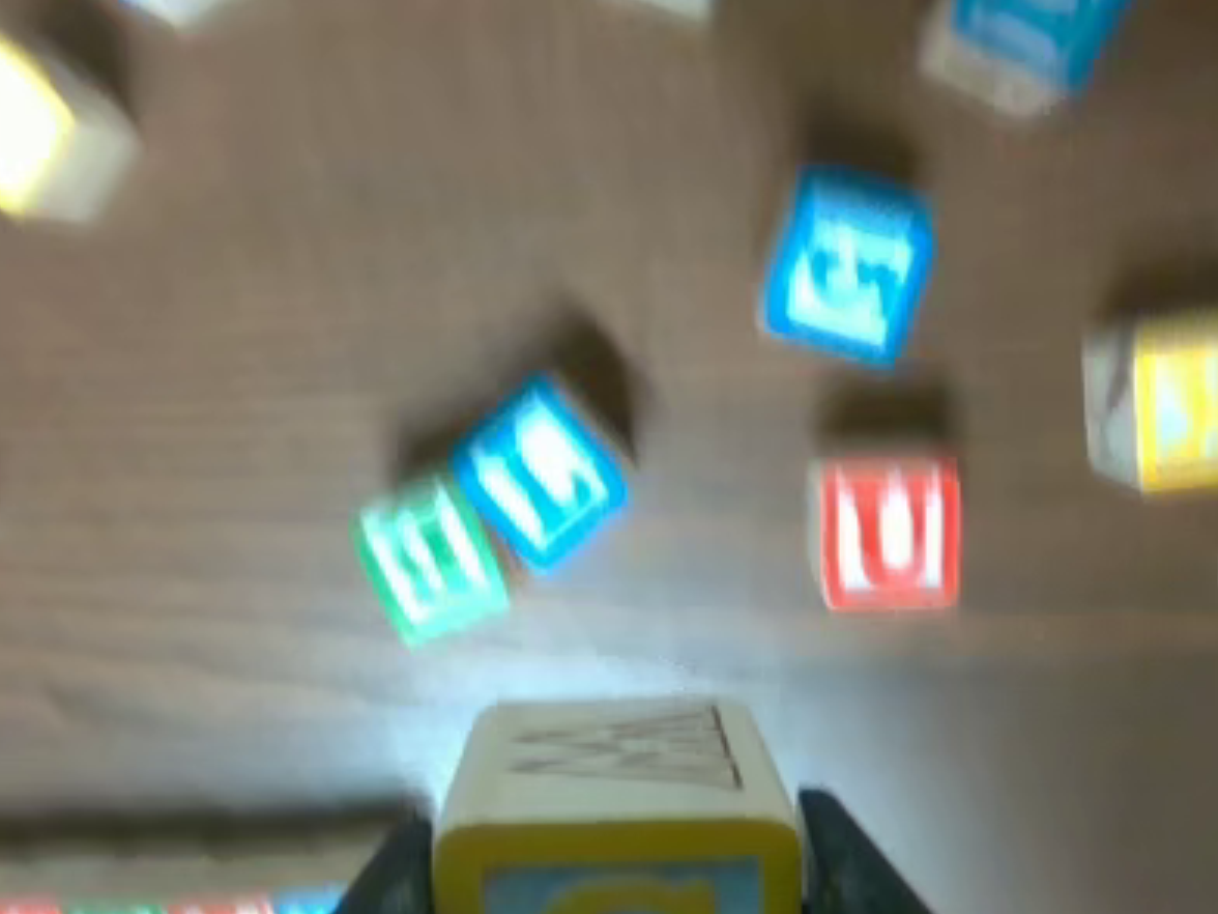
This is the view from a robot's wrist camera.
One statement says the yellow-faced cube at (1188, 390) is right of the image centre; another says it is left. Which should be rejected, the first or the second?
the second
If the yellow-faced cube at (1188, 390) is dragged toward the green-edged cube at (427, 545), which side of the yellow-faced cube at (1188, 390) leads, right or left?
left
